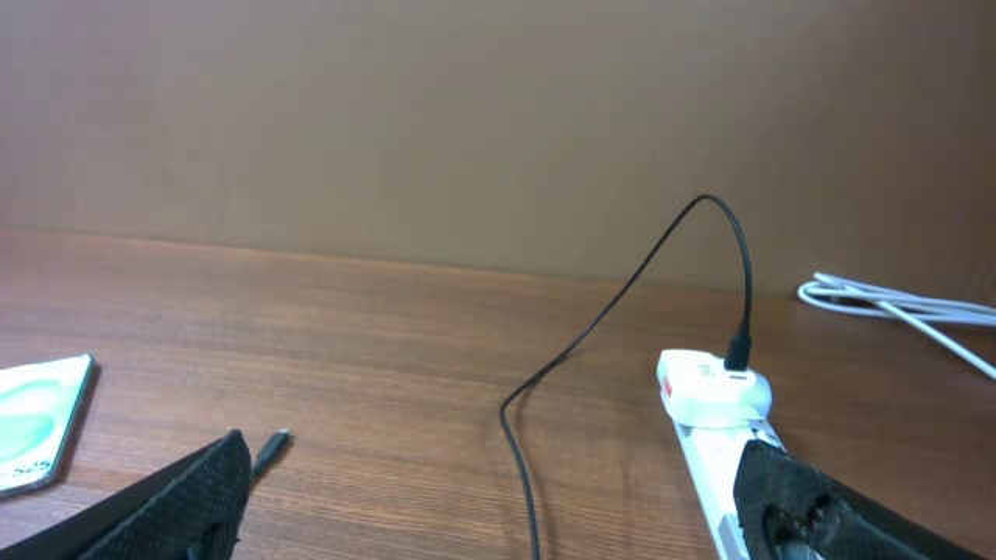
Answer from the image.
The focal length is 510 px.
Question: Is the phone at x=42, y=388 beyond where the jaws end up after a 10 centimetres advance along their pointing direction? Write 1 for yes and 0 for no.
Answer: 1

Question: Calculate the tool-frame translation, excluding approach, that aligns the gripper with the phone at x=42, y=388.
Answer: left by 34.4 centimetres and down by 16.2 centimetres

